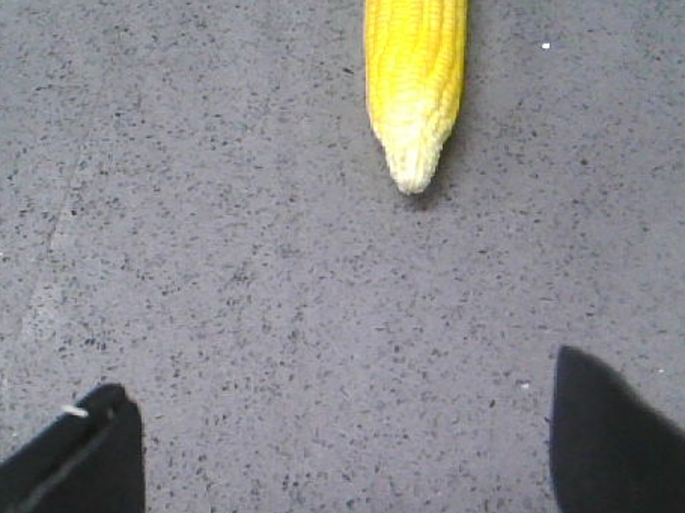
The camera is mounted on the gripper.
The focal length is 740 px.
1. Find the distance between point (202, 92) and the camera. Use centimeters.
About 37.0 centimeters.
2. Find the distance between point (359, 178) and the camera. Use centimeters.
About 34.1 centimeters.
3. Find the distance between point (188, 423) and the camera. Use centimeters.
About 27.8 centimeters.
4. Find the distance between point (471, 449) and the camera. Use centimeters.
About 27.4 centimeters.
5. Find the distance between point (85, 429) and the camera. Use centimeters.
About 9.7 centimeters.
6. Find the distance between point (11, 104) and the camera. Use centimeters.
About 36.4 centimeters.
